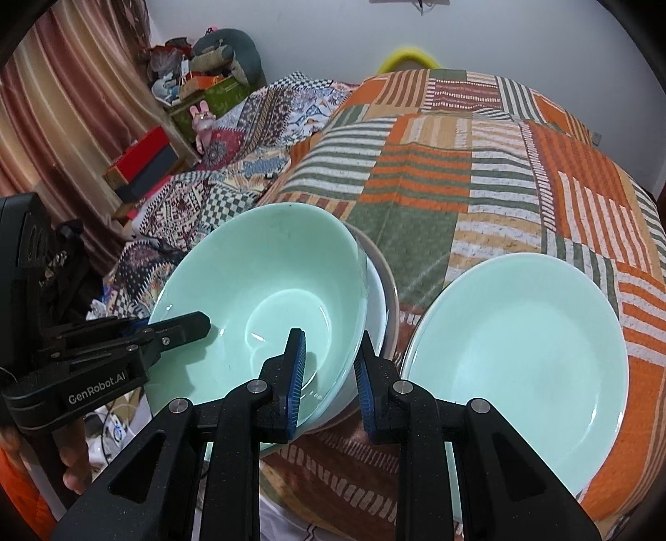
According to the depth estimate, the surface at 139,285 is 18.5 inches from the camera.
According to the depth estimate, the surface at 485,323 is 5.8 inches from the camera.
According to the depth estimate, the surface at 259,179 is 22.9 inches from the camera.
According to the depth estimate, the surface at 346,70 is 45.1 inches from the camera.
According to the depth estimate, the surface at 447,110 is 17.2 inches from the camera.
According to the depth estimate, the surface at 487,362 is 5.4 inches from the camera.
